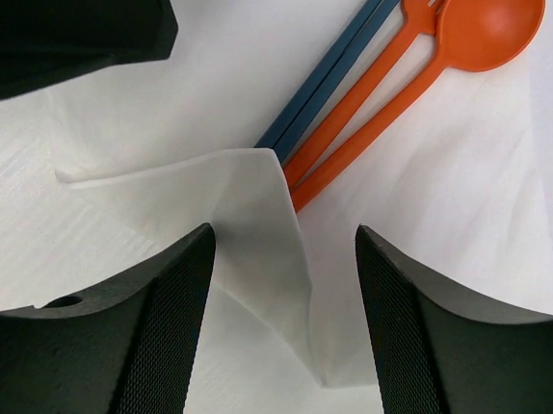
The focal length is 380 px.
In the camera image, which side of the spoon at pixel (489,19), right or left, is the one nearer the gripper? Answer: left
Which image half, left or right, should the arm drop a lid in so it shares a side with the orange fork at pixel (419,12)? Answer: right
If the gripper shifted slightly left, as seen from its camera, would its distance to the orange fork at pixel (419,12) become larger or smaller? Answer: larger
